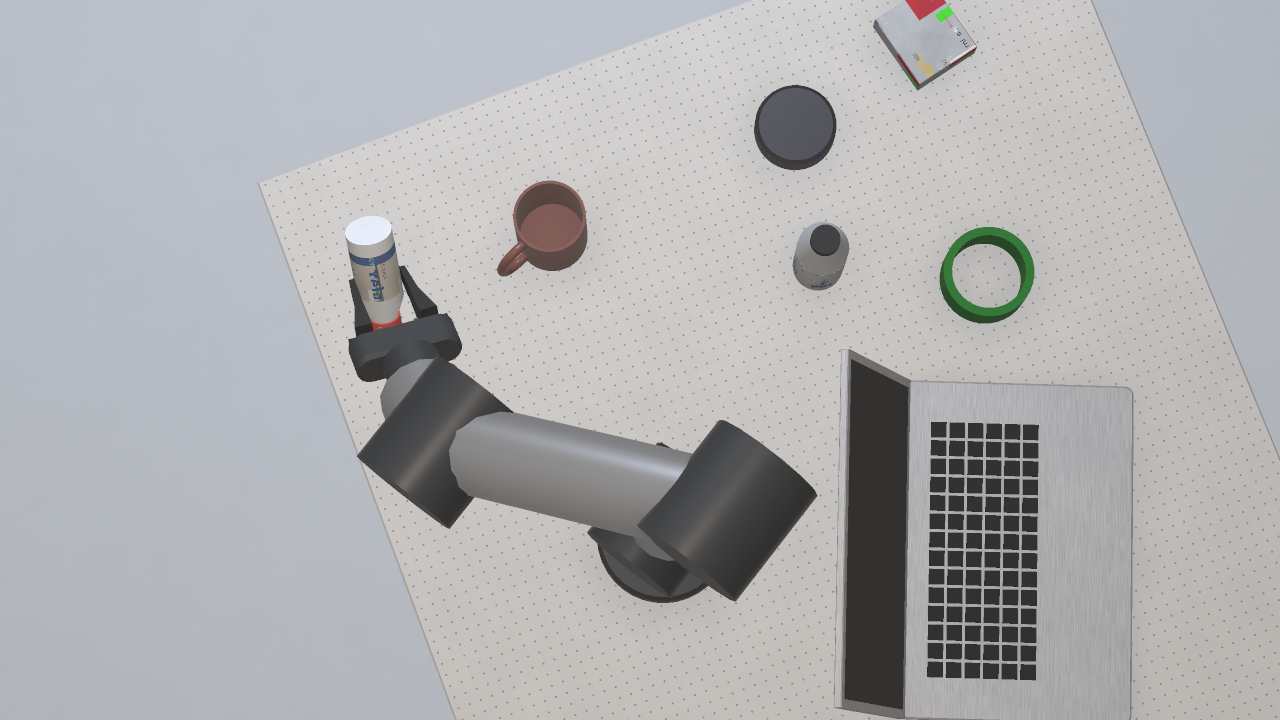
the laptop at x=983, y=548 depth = 3.40 metres
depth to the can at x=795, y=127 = 3.45 metres
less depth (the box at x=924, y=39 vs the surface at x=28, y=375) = the box at x=924, y=39
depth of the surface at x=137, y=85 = 4.38 metres
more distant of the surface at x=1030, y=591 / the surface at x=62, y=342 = the surface at x=62, y=342
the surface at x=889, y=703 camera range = 3.33 metres
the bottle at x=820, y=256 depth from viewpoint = 3.33 metres
